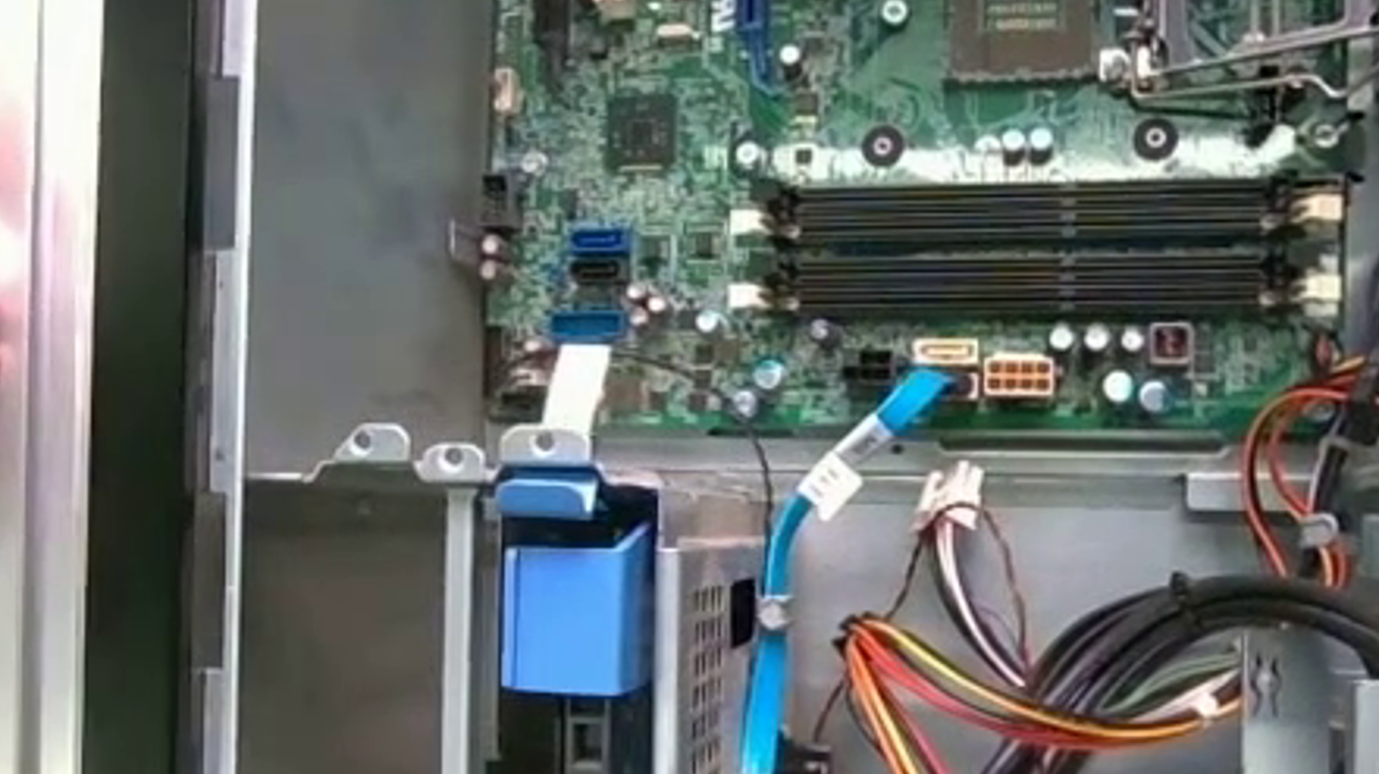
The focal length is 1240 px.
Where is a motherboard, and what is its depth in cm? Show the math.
Position in the image: (926, 48)
Endpoints: (496, 76), (1354, 87)
Size in pixels = √((1354 − 496)² + (87 − 76)²) = 858 px
Physical size ≈ 24.1 cm
Depth = focal length × physical size ÷ size in pixels = 1240 × 24.1 ÷ 858 = 34.8 cm
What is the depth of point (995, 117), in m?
0.35
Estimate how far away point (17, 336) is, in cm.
42.9
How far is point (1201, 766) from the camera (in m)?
0.35
